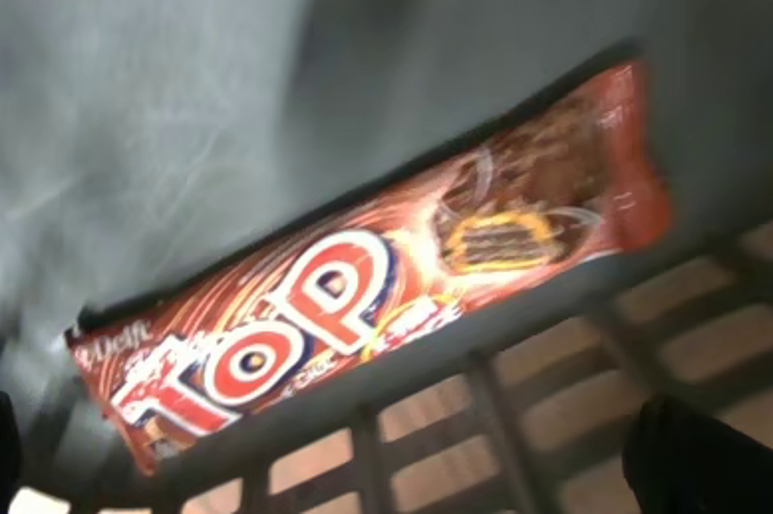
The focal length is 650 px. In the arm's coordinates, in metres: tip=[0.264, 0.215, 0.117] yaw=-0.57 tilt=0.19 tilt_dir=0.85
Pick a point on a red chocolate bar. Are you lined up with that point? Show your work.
Red chocolate bar: pixel (541, 199)
Where the gripper would land: (305, 251)
Gap right in the picture ≈ 0.060 m
Gap up in the picture ≈ 0.015 m
Picture right, in the arm's axes = (cos(yaw), sin(yaw)) = (cos(-0.57), sin(-0.57)) = (0.842, -0.540)
Picture up, in the arm's axes = (-sin(yaw), cos(yaw)) = (0.540, 0.842)
Move = gap right * picture right + gap up * picture up = 0.060 * (0.842, -0.540) + 0.015 * (0.540, 0.842) = (0.059, -0.020) m
Target = tip + move = (0.264, 0.215) + (0.059, -0.020) = (0.323, 0.195) m
Distance to move = sqrt(0.059^2 + (-0.020)^2) = 0.062 m
Lined up (within 0.02 m)? 0.062 >= 0.02, so no
